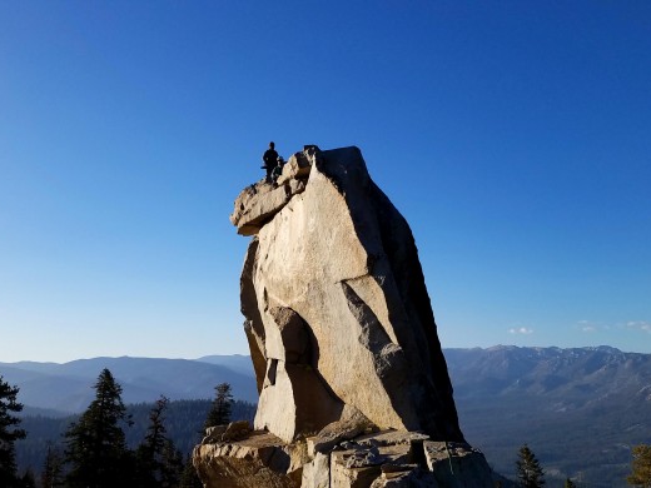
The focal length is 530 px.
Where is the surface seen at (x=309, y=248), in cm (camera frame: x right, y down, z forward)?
(-55, 16, 1915)

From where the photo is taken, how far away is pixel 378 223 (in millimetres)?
18982

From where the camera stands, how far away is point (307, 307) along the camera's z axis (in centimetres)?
1942

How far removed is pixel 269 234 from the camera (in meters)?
23.8

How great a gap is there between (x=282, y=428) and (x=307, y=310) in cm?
419

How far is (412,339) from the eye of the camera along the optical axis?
16300mm

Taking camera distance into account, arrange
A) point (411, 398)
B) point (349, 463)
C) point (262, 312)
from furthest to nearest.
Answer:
point (262, 312) > point (411, 398) > point (349, 463)

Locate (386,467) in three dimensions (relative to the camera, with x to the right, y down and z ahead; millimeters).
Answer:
(1283, 4714, 11231)

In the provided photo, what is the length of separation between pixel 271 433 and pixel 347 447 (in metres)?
6.83

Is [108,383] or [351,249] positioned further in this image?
[108,383]

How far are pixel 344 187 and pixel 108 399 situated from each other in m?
29.4

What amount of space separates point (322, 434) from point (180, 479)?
3352 centimetres

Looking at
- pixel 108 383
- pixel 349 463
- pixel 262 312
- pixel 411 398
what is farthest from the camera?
pixel 108 383

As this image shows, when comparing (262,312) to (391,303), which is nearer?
(391,303)

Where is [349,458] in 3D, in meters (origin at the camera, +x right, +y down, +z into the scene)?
(0.56, 4.89, 12.15)

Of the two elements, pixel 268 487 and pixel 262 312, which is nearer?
pixel 268 487

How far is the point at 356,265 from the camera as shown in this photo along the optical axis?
55.7 ft

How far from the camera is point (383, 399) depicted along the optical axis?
15626 mm

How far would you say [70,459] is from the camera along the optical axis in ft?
120

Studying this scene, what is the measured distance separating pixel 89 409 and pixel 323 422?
26669mm

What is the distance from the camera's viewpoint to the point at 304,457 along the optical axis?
54.0 feet

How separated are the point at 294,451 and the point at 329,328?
4.07 metres

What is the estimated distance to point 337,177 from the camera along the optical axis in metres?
18.2
